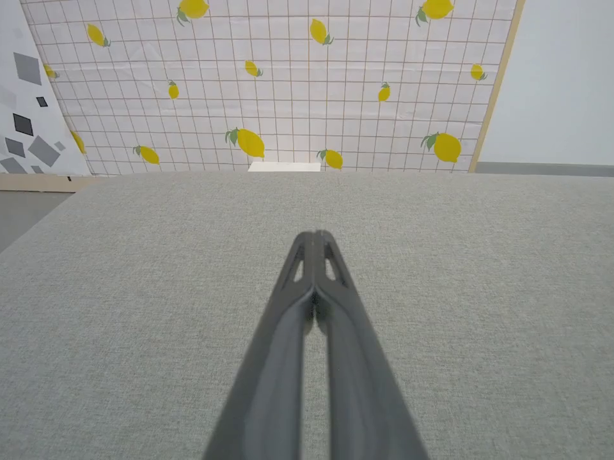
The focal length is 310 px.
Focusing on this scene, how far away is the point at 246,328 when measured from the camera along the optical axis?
23.6 centimetres

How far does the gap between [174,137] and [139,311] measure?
817 millimetres

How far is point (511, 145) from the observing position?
1051mm

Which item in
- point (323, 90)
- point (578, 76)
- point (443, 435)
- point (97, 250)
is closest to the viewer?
point (443, 435)

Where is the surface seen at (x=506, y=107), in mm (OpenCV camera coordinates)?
(644, -396, 975)

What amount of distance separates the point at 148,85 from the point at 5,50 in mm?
413

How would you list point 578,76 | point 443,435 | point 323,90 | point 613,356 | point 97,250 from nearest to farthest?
point 443,435, point 613,356, point 97,250, point 323,90, point 578,76

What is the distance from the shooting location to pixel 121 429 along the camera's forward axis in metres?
0.187

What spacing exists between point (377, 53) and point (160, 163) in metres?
0.735

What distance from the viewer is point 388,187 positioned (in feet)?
1.335

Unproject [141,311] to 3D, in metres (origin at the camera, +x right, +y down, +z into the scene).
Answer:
(-0.135, 0.066, 0.251)

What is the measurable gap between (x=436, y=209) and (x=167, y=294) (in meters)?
0.293

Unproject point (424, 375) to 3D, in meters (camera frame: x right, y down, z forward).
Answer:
(0.077, 0.095, 0.205)

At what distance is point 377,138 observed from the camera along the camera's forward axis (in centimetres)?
90.0

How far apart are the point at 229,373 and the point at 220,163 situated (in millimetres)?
861

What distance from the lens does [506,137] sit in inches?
40.77

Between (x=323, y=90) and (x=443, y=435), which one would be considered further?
(x=323, y=90)

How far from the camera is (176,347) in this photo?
0.740ft

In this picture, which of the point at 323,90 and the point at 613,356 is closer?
the point at 613,356

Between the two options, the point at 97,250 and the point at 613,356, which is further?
the point at 97,250

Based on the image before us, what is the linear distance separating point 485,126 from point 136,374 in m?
0.976

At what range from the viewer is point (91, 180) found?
104.2 centimetres

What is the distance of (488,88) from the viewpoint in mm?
800
